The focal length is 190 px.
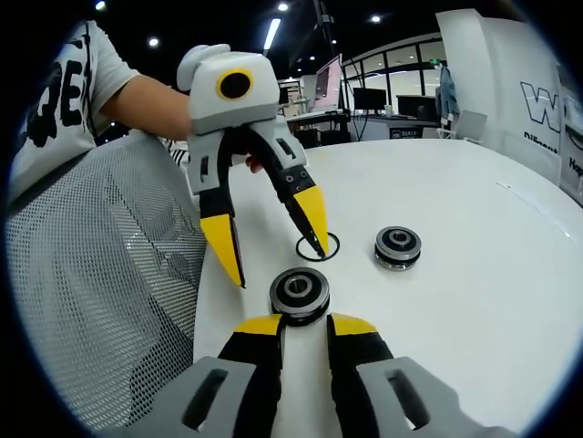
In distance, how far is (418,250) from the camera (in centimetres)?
13.5

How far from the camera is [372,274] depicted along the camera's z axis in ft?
0.48

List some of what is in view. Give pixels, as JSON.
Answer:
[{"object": "loose rubber ring", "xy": [318, 260]}]

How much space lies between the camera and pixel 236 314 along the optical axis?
0.13 m

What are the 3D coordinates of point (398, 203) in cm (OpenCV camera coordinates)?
(13.4, -2.9, 23.6)

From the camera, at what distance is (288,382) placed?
8.5 centimetres

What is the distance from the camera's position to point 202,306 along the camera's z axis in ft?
0.46

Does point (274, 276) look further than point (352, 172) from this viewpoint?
No

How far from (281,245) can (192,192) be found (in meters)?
0.10

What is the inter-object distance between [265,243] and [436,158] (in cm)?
49.8

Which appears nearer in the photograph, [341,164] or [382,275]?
[382,275]

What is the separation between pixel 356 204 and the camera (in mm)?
245

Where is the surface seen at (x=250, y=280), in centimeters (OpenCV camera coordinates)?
(-4.3, 4.9, 16.2)

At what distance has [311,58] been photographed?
3232 mm

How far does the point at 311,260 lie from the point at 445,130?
2448mm

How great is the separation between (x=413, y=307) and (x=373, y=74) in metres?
4.57

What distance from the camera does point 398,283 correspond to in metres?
0.13

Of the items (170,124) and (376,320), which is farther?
(170,124)
